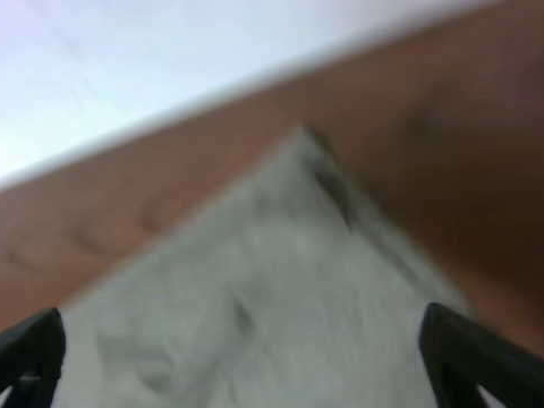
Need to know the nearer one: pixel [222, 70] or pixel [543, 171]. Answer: pixel [543, 171]
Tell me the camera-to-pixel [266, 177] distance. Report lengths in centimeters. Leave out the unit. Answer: 27.6
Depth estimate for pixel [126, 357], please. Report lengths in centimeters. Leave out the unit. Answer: 27.6
